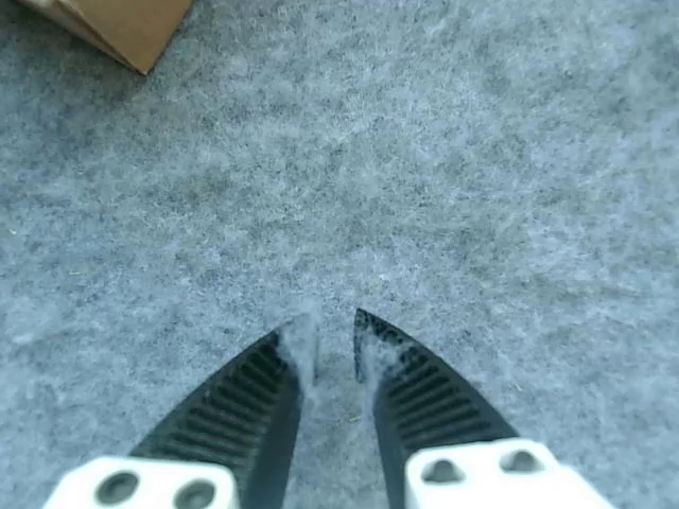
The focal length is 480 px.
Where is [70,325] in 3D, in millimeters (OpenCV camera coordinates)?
(-78, 21, 140)

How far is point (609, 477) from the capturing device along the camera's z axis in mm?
120

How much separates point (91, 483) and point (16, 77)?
0.444 feet

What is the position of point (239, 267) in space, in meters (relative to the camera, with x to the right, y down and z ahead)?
(-0.028, 0.004, 0.135)

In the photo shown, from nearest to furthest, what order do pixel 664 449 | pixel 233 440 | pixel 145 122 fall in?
pixel 233 440
pixel 664 449
pixel 145 122

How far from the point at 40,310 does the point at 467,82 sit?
0.139 meters

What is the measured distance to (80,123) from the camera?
5.70 inches

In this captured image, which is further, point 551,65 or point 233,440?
point 551,65

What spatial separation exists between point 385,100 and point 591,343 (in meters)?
0.084

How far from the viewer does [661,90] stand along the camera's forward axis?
12.6 cm

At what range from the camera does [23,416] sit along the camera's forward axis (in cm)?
14.0

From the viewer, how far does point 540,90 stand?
0.425 ft

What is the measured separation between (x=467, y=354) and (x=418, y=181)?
0.048 m

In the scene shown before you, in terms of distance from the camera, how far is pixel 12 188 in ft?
0.479

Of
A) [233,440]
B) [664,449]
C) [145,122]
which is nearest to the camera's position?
[233,440]

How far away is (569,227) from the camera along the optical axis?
0.126 meters

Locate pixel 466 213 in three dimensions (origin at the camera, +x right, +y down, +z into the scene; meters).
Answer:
(0.034, -0.011, 0.129)

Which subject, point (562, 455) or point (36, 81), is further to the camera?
point (36, 81)

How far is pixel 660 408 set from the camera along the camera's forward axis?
120mm

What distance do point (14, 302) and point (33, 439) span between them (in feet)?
0.132

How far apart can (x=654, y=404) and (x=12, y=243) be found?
0.603ft

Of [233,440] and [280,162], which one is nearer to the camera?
[233,440]

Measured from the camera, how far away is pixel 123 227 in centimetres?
14.1
